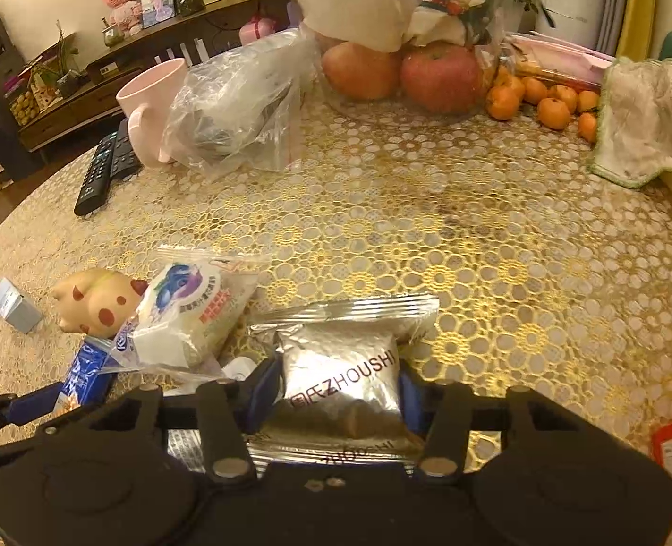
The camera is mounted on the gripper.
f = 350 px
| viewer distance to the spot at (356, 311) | 14.5 cm |
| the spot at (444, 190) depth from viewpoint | 25.0 cm |
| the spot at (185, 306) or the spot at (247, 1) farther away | the spot at (247, 1) |
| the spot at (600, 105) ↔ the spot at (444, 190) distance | 21.3 cm |
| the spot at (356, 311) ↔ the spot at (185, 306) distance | 8.8 cm |
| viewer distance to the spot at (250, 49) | 29.4 cm |
